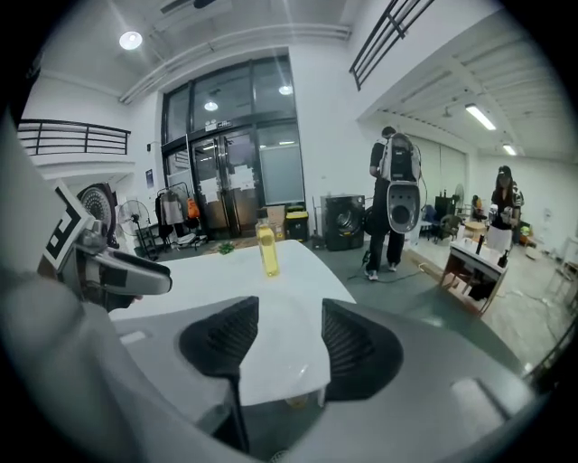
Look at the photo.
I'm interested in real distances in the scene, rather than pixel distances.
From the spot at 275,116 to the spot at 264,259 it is 3.13 m.
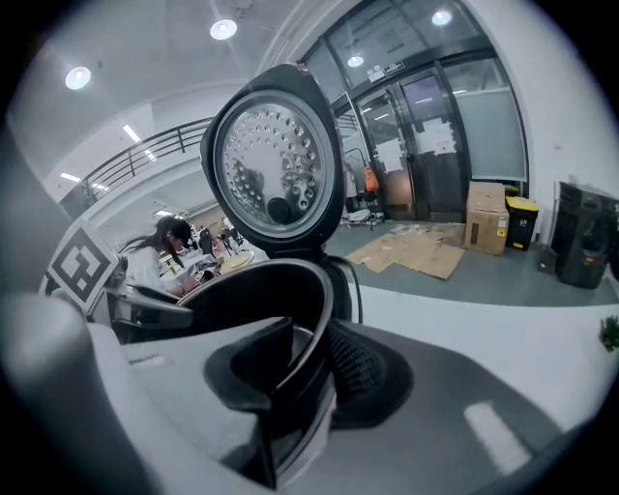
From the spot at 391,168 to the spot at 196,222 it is 7.75 m.
